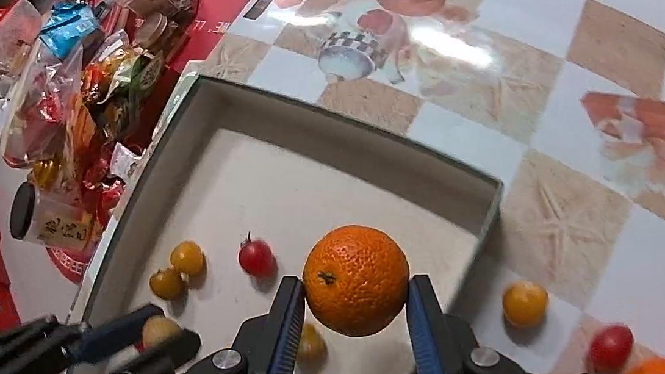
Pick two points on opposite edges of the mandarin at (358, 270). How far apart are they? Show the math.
Physical size ≈ 3.4 cm
Edges: (338, 333), (373, 228)
Apparent size = √((373 - 338)² + (333 - 228)²) = 111 px
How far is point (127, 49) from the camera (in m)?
0.58
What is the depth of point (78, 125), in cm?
48.2
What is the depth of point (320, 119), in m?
0.20
